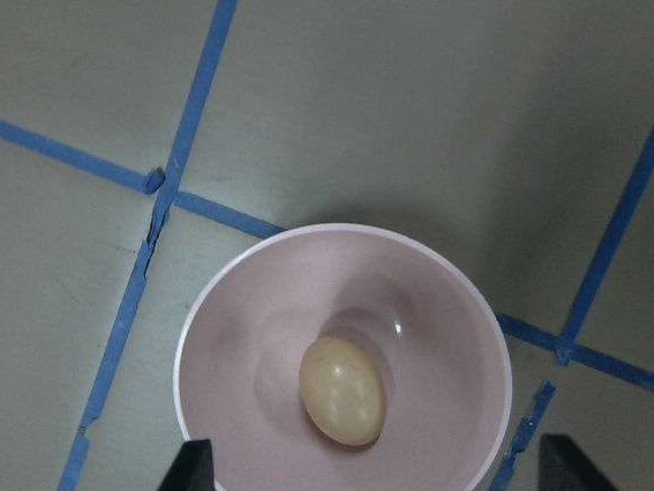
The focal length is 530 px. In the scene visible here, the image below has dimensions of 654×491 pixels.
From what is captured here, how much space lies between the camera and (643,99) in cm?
26.1

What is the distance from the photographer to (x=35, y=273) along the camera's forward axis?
0.957ft

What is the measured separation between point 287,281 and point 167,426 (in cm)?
11.3

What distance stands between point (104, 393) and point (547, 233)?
0.837 feet

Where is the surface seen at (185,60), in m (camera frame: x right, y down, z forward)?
(-0.071, -0.093, 0.272)

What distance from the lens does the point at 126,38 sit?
272 mm

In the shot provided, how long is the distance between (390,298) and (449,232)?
0.046 meters

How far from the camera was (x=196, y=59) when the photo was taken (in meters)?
0.271

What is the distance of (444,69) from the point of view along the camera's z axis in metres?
0.264

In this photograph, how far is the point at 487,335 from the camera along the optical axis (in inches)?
9.37

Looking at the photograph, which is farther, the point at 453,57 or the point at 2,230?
the point at 2,230

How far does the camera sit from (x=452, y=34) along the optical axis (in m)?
0.262

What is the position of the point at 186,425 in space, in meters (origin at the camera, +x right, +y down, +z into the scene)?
(-0.060, 0.077, 0.228)

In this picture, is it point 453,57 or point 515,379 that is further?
point 515,379

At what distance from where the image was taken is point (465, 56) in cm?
26.3

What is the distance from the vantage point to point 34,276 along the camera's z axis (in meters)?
0.292

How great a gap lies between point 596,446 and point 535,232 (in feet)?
0.402

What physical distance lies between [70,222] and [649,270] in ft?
0.997

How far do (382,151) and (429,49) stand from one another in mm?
54

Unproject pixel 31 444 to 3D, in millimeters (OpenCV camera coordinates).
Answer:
(-170, 114, 306)
